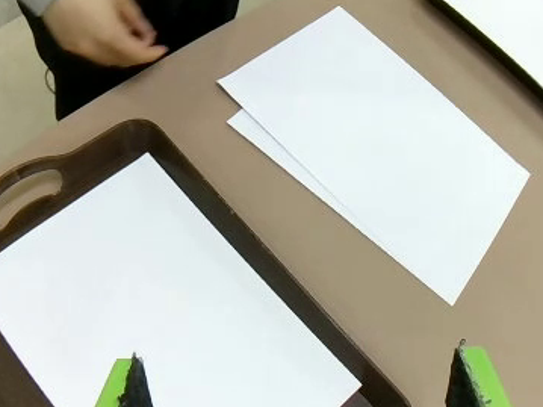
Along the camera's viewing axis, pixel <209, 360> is 17.6 in out.
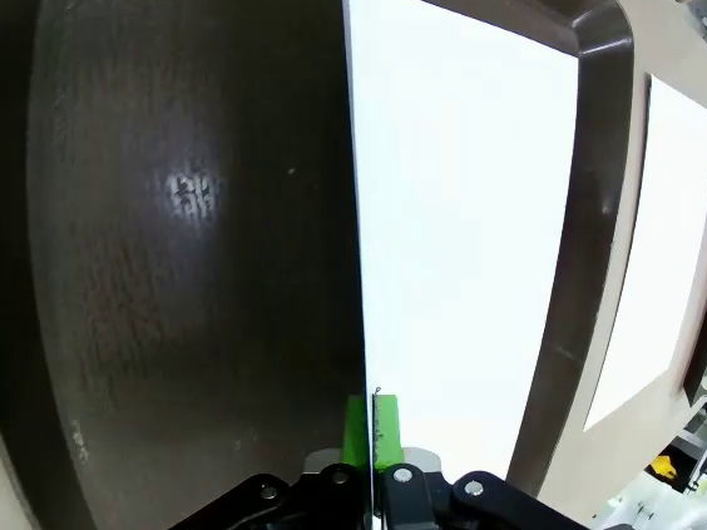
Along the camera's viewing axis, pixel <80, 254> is 4.7 in out.
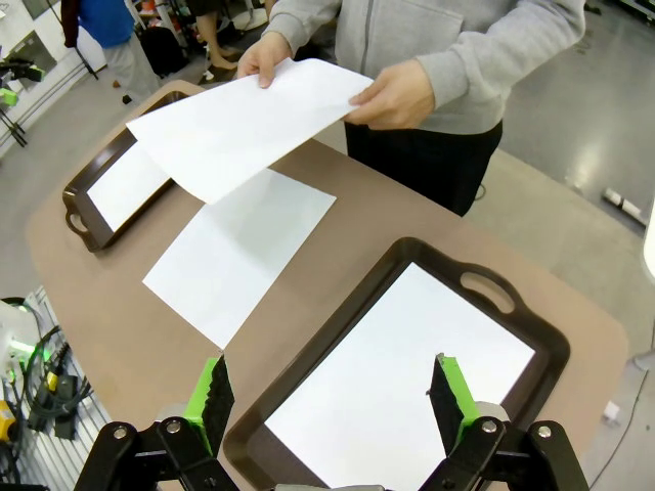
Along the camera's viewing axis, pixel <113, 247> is 24.8 in out.
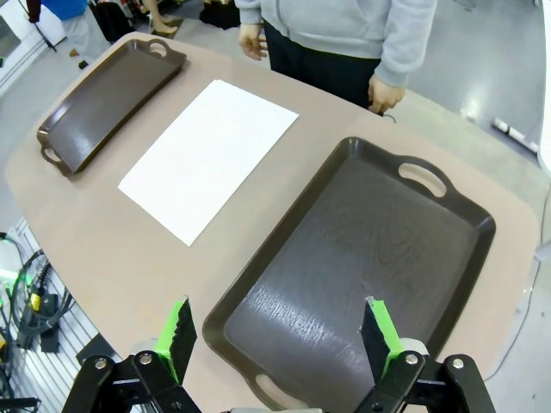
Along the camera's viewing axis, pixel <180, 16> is 92.3 in out.
